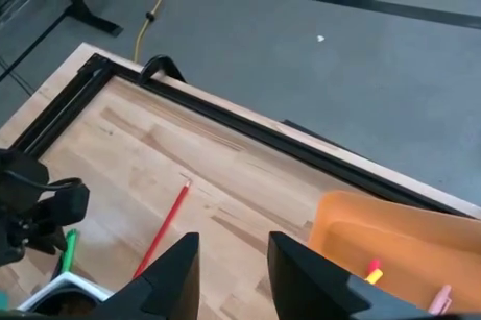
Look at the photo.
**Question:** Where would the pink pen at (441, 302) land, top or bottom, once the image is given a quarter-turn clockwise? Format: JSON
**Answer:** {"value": "bottom"}

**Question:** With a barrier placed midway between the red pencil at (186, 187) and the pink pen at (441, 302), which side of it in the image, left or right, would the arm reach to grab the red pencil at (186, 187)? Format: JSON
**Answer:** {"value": "left"}

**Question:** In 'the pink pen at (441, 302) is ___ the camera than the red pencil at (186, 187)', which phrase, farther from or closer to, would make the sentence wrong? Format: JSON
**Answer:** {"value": "farther from"}

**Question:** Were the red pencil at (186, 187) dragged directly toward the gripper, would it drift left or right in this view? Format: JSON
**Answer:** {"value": "right"}

